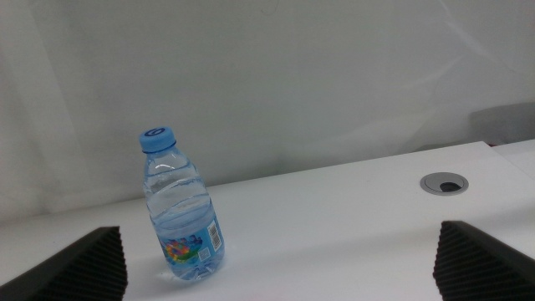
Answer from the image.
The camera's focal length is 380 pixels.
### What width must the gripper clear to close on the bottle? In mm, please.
60 millimetres

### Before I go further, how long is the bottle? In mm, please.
165 millimetres

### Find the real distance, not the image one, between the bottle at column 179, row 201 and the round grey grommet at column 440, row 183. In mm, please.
335 millimetres

